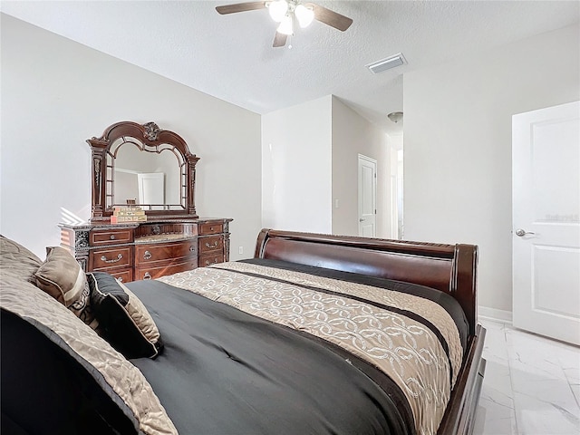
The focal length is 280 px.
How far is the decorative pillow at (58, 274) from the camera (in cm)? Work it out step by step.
Edge pixels: (39, 267), (87, 301)
True size ≈ 16.0 cm
Size in the image = √((87 − 39)² + (301 − 267)²) = 59 px
Distance = focal length × true size ÷ size in the image = 280 × 16.0 ÷ 59 = 75.9 cm
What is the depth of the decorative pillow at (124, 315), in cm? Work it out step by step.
Edge pixels: (86, 275), (161, 346)
True size ≈ 29.9 cm
Size in the image = √((161 − 86)² + (346 − 275)²) = 103 px
Distance = focal length × true size ÷ size in the image = 280 × 29.9 ÷ 103 = 81.3 cm
